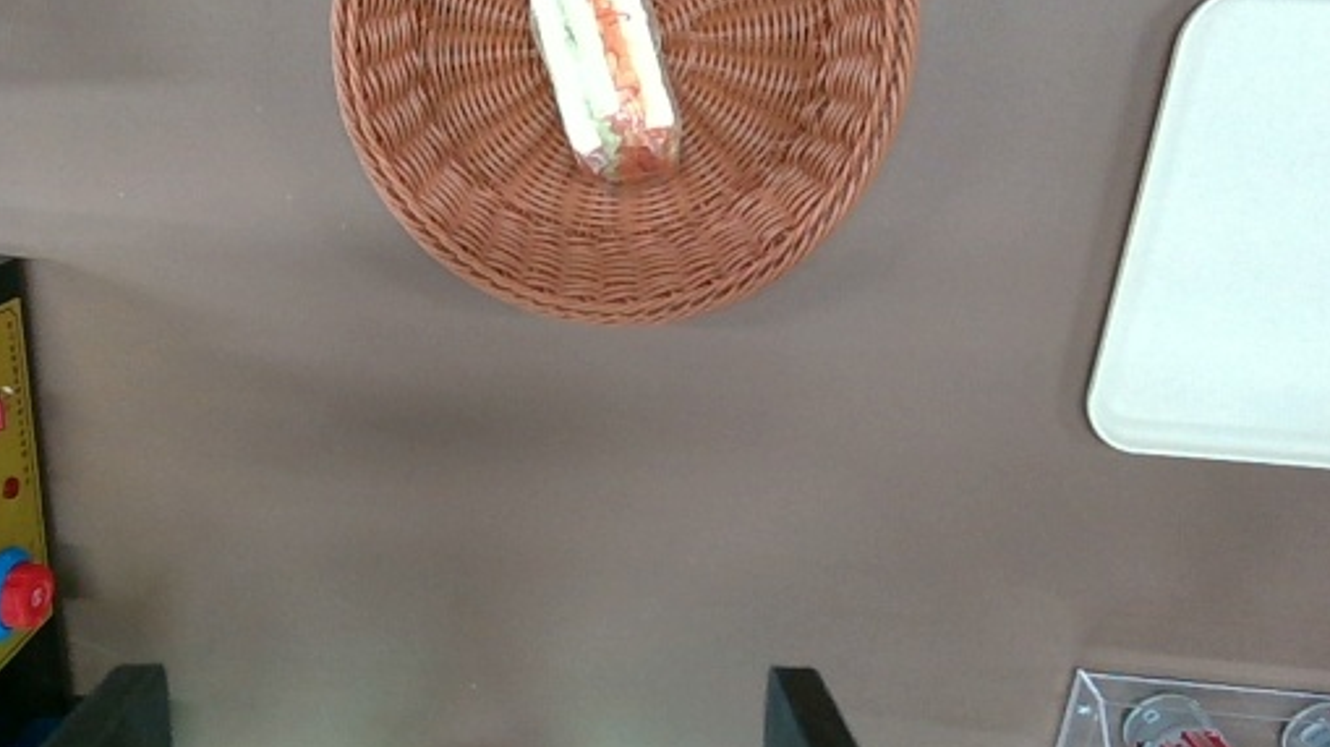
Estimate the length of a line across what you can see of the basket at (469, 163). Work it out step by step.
Physical span ≈ 28.9 cm
Edges: (333, 20), (915, 20)
Span in the image = 915 - 333 = 582 px
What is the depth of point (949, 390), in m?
0.608
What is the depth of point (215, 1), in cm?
57.1
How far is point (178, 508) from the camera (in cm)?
68.0
